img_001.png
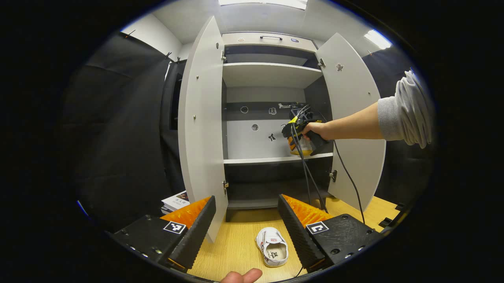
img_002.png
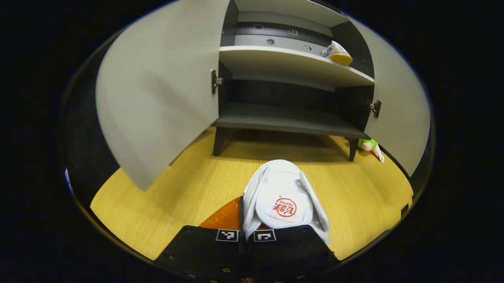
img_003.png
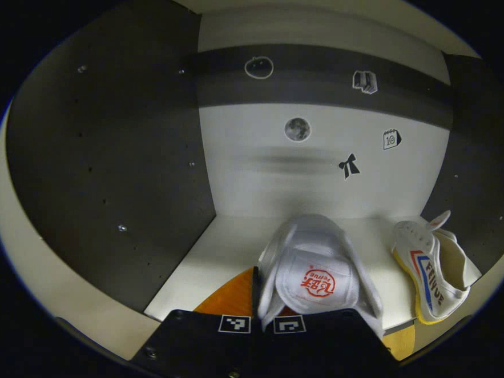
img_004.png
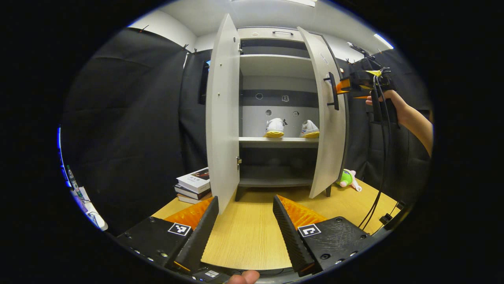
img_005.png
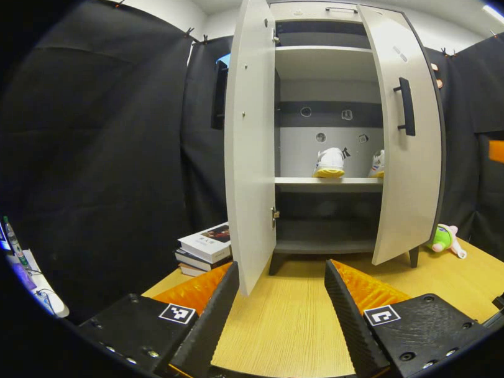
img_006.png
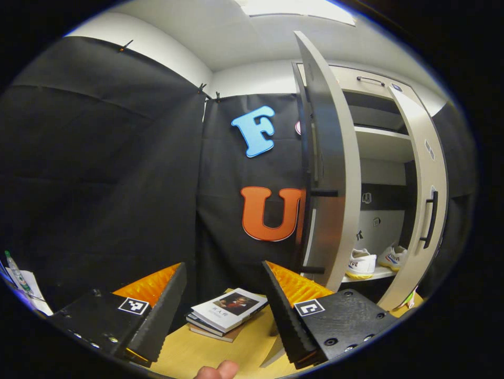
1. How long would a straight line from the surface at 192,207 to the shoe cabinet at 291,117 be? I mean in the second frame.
0.363 m
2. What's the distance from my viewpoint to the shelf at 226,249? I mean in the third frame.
0.248 m
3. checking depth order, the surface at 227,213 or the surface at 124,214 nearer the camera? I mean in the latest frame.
the surface at 124,214
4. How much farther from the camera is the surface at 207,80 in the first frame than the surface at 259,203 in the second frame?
0.167 m
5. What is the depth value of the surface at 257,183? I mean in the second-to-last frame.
0.372 m
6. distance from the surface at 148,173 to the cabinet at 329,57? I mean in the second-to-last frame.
0.879 m
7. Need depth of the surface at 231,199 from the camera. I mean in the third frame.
0.347 m
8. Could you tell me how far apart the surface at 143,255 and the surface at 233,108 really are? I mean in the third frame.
0.255 m
